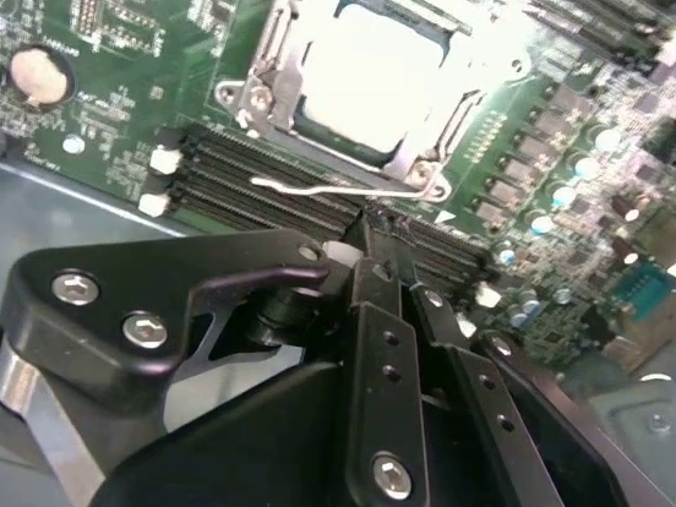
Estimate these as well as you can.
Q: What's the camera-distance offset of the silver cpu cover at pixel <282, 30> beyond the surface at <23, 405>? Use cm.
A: 10.0 centimetres.
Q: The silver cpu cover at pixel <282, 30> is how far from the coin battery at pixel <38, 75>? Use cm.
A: 9.4 centimetres.
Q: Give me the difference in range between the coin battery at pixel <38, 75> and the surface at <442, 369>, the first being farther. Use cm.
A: 8.4 centimetres.
